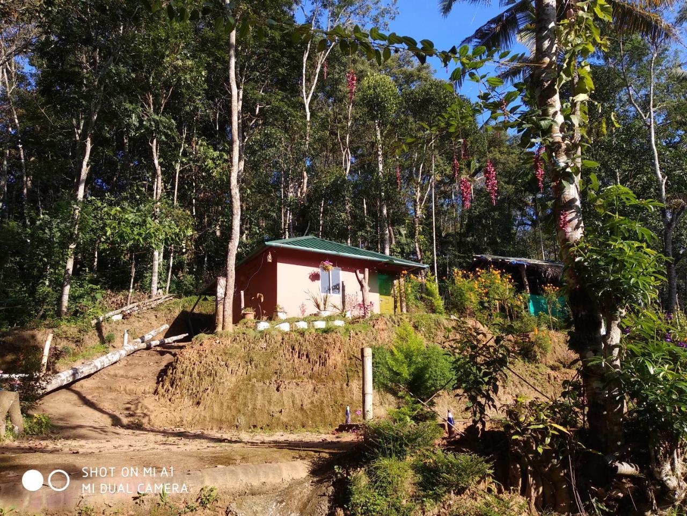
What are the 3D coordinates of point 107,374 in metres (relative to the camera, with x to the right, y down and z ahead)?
(-6.71, 3.30, 12.57)

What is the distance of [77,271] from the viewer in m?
22.0

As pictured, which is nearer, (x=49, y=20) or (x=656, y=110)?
(x=49, y=20)

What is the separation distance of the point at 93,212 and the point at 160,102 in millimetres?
7081

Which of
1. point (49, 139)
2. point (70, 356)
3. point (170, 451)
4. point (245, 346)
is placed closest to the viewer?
point (170, 451)

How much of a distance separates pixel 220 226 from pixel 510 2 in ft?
54.8

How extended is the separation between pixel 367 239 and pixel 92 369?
1608cm

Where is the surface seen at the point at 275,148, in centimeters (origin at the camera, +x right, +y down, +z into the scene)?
(-361, -584, 2358)

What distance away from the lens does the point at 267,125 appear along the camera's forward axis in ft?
80.2

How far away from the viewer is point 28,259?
17.8 m

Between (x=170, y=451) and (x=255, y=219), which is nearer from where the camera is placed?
(x=170, y=451)

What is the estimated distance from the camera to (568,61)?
11.6 ft

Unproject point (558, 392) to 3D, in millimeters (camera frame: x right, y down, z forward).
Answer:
(5891, 3684, 12141)

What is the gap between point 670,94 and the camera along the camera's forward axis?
20.9 meters

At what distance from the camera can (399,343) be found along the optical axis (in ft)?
32.1

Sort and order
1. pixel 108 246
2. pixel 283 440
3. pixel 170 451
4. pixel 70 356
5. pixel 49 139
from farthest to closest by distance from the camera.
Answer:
pixel 49 139 > pixel 108 246 > pixel 70 356 > pixel 283 440 > pixel 170 451

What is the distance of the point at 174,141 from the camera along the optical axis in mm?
21453

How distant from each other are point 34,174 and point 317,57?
57.4 ft

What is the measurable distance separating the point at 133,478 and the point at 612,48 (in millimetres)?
23117

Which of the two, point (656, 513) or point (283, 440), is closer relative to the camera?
point (656, 513)

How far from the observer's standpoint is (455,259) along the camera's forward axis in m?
28.5

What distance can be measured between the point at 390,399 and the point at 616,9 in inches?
508

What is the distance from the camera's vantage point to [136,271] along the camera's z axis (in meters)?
21.5
